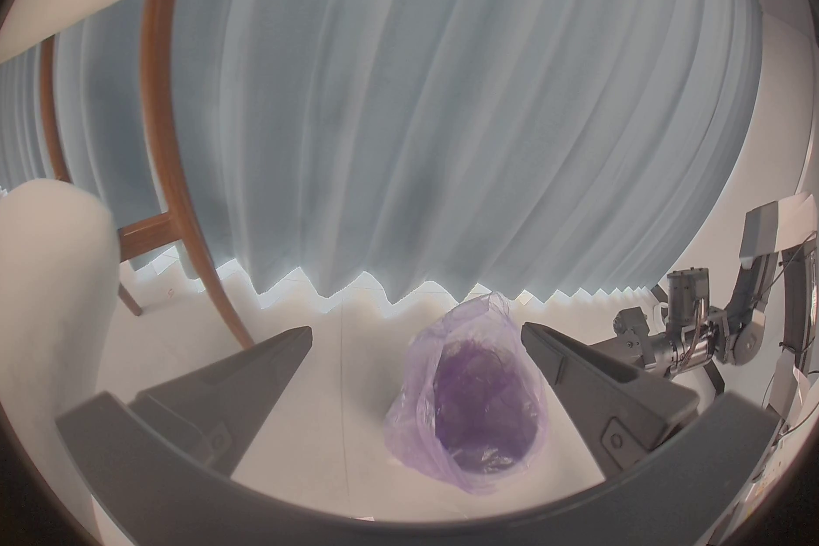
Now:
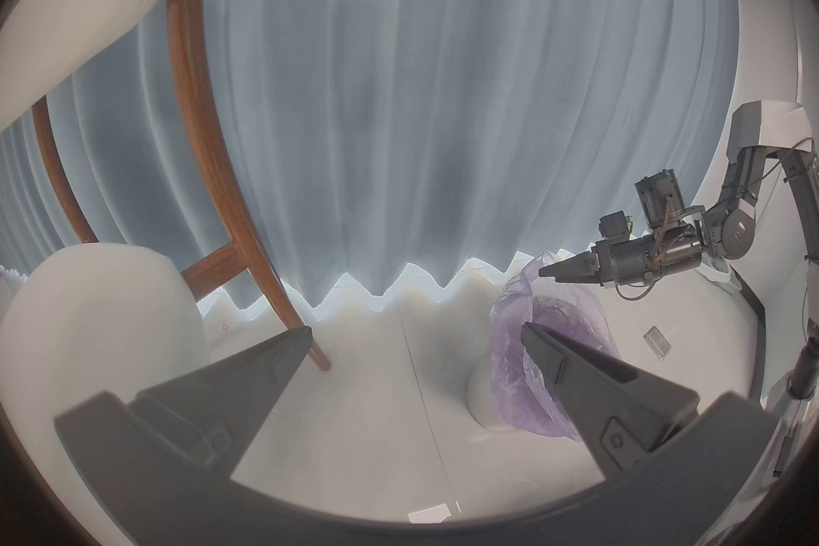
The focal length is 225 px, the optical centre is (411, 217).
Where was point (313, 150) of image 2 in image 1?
[283, 139]
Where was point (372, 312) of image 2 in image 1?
[316, 312]
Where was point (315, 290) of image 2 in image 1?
[263, 277]
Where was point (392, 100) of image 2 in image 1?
[364, 105]
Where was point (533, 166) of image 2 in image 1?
[507, 202]
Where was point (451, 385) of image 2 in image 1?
[376, 404]
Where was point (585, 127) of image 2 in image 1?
[571, 174]
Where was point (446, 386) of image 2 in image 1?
[370, 403]
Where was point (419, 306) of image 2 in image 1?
[364, 317]
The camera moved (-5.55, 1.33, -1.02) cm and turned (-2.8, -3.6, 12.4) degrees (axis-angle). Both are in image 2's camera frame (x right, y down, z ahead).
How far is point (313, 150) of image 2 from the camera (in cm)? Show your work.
Match in image 1: (283, 139)
Lens distortion: too large to triangulate
Estimated depth ≈ 37.2 cm
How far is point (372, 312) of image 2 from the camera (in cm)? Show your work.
Match in image 1: (316, 312)
Lens distortion: too large to triangulate
Estimated depth ≈ 56.6 cm
